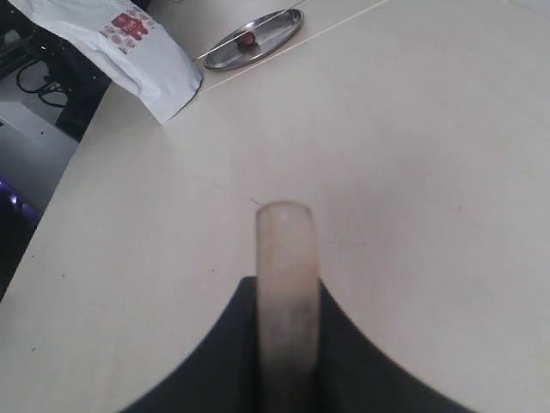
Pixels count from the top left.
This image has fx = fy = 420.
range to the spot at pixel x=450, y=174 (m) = 0.354
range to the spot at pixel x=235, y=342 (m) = 0.083
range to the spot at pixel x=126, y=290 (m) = 0.427
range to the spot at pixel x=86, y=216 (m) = 0.583
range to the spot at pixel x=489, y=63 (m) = 0.444
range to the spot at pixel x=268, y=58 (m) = 0.717
